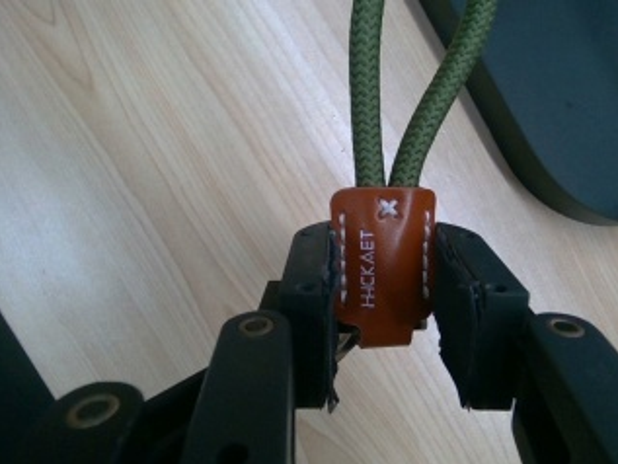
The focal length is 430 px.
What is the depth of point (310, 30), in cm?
23.8
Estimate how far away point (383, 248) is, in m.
0.09
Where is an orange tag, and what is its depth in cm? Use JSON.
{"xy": [381, 215], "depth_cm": 9.3}
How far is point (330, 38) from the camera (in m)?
0.24
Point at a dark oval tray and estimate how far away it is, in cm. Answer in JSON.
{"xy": [617, 82], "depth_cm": 25.2}
